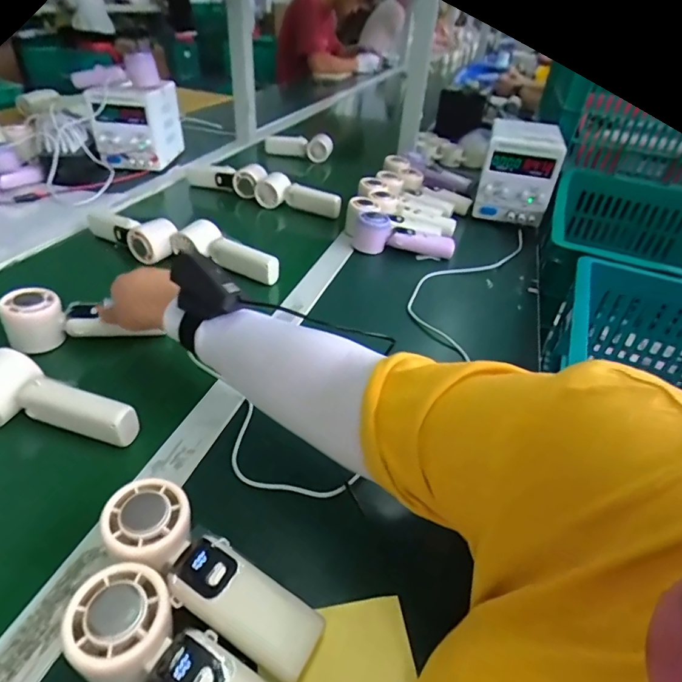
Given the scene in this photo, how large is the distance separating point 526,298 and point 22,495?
0.65 metres

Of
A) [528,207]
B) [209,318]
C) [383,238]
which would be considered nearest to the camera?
[209,318]

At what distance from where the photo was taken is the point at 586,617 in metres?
0.18

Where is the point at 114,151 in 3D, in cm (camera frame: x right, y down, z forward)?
(-48.7, -40.6, 96.6)

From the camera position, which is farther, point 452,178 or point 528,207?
point 452,178

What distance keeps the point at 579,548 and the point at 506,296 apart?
512mm

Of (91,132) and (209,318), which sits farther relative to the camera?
(91,132)

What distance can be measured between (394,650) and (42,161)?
1.02 meters

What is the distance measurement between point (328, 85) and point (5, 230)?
2.32m

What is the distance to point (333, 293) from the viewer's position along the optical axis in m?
0.65

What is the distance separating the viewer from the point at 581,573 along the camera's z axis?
0.19 meters

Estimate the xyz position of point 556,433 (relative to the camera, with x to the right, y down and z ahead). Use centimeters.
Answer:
(9.5, 4.1, 19.9)

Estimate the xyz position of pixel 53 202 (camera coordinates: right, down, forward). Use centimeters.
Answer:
(-53.3, -25.5, 83.1)

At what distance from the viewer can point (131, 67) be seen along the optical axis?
3.100 ft

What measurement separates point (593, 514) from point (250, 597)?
0.22 metres

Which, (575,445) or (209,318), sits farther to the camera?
(209,318)

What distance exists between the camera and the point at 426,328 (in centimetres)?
58.9

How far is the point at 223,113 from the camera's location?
132.8 centimetres

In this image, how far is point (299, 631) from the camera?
11.18 inches

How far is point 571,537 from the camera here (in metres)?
0.19

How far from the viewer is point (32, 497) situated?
1.334ft

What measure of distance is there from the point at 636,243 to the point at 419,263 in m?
0.54

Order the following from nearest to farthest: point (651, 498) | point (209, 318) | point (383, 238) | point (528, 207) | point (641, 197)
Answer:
point (651, 498), point (209, 318), point (383, 238), point (528, 207), point (641, 197)
